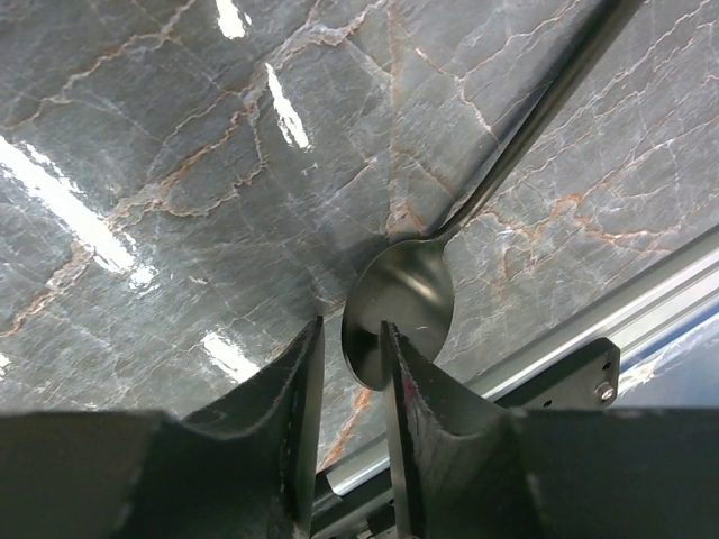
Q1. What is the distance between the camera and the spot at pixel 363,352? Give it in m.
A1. 0.152 meters.

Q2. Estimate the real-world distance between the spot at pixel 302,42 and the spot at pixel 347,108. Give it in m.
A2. 0.020 meters.

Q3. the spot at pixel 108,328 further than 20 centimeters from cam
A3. No.

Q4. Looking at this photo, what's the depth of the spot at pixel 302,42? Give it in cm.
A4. 10.3 centimeters.

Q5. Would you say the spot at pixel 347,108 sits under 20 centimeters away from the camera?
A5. Yes.

